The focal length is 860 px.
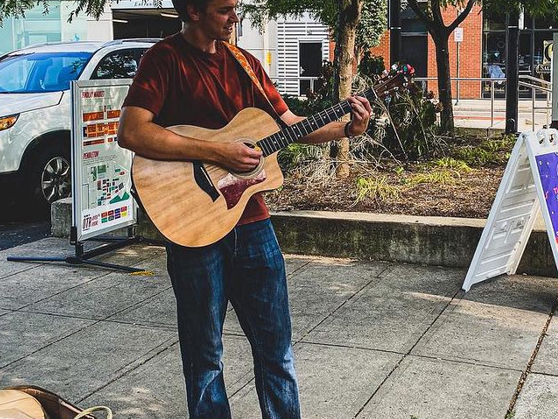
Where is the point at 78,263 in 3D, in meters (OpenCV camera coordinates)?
(-1.61, 0.43, 7.27)

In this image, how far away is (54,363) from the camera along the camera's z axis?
504cm

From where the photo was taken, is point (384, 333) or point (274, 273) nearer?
point (274, 273)

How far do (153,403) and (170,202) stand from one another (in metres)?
1.51

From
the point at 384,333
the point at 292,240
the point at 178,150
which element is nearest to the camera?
the point at 178,150

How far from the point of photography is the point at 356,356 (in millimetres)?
4955

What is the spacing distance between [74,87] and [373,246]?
2.73m

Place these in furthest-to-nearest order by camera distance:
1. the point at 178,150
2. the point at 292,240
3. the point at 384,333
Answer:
the point at 292,240 → the point at 384,333 → the point at 178,150

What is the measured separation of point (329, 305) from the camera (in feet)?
19.5

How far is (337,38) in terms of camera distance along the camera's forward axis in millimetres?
8301

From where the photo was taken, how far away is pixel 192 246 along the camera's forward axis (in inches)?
130

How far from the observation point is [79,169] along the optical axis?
7218 millimetres

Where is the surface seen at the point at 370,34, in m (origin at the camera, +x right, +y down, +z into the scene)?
(2.69, -5.15, 24.95)

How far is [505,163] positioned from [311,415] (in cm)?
613

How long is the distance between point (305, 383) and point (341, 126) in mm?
1690

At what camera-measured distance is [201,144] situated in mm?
3297

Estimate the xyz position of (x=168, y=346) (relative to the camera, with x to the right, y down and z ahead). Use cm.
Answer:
(-64, 80, 525)

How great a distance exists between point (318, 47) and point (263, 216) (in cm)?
2540

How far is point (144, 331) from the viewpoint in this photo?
18.2ft

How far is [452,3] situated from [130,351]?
287 inches

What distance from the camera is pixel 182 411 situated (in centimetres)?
433

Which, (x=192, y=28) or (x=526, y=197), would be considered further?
(x=526, y=197)

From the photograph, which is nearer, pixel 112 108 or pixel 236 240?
pixel 236 240
